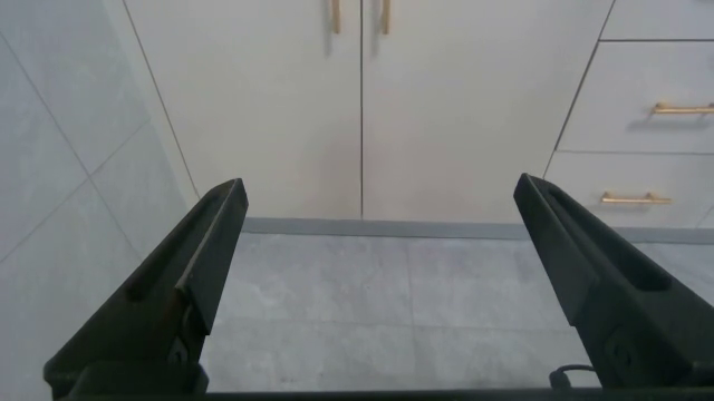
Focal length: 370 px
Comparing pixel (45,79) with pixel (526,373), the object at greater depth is pixel (526,373).
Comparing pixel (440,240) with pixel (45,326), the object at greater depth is pixel (440,240).
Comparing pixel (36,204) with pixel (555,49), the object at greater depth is pixel (555,49).
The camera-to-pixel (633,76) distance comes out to 25.2 inches.
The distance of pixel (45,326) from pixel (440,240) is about 33.1 inches.
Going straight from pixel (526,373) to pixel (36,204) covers 34.2 inches.
